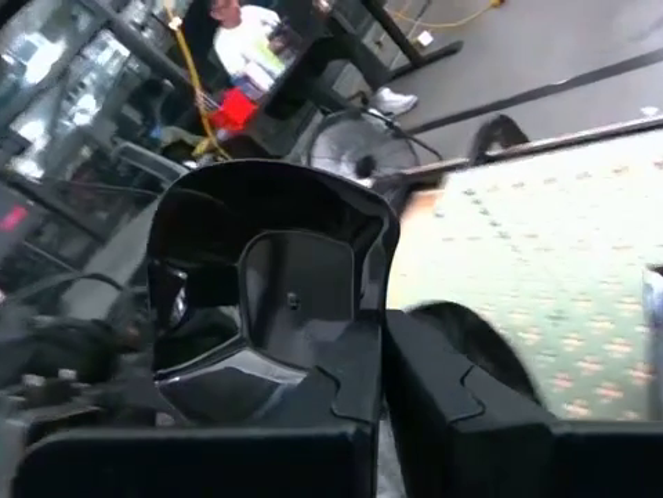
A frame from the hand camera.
From where this photo was taken, how far away is the spot at pixel 491,38? I need it in m. A rough figure will do. The spot at pixel 491,38 has a depth from the camera of 2.6 m.
Tell me the distance between the camera and the spot at pixel 533,40. I need it in m. A rough figure will do. The z-distance from the camera to the spot at pixel 533,40 is 2.3 m.
how far away is the spot at pixel 65,165 from the camera in this shot
I need it in m. A rough figure will do. Measured from the camera, the spot at pixel 65,165 is 3.4 m away.
Less than 0.27 m between the lens and the glossy black mini plate at 265,299? Return a boolean. true
In this picture, how far from the camera is the spot at pixel 459,264? I need it in m. A rough figure will do. In this image, the depth of the spot at pixel 459,264 is roughly 0.2 m.
Find the depth of the spot at pixel 528,309. I need it in m. A rough figure will do. The distance between the lens and the spot at pixel 528,309 is 0.2 m.
Now find how far the glossy black mini plate at 265,299 is from the spot at pixel 65,165. I need it in m. A rough figure will do. The actual distance between the spot at pixel 65,165 and the glossy black mini plate at 265,299 is close to 3.9 m.
Can you measure the spot at pixel 533,40 to the spot at pixel 271,145? I need it in m. A rough figure will do. The Euclidean distance from the spot at pixel 533,40 to the spot at pixel 271,145 measures 1.7 m.
